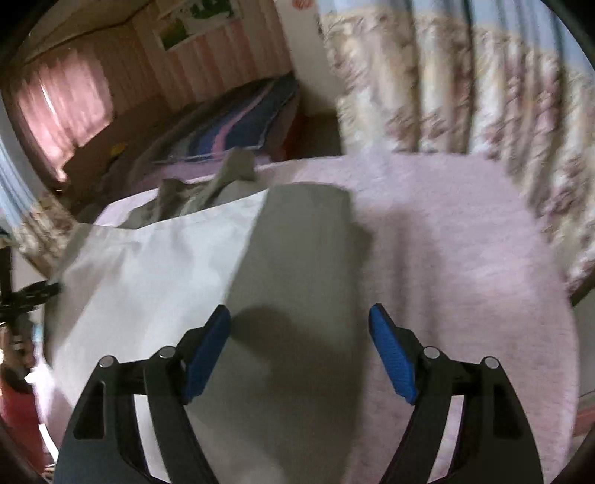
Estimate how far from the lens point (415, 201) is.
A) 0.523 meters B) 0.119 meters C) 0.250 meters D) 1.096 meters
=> C
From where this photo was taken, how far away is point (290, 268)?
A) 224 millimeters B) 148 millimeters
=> B
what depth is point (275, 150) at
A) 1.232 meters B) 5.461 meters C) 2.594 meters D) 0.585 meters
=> A
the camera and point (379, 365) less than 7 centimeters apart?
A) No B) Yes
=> A
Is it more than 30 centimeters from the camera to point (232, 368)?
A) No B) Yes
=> A
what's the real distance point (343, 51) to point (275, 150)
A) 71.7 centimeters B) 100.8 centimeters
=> B
